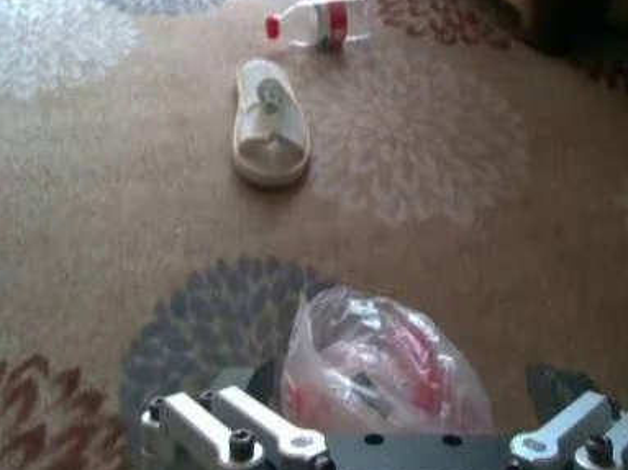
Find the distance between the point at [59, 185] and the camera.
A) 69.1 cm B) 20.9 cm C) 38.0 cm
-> A
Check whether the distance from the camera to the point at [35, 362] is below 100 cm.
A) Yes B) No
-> A
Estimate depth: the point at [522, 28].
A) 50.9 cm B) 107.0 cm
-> B
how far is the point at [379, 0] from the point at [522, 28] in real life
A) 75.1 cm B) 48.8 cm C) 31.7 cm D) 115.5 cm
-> C
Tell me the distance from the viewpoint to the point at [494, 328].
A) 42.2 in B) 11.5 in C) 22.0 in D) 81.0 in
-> C
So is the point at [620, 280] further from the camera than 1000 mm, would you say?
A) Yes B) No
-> B
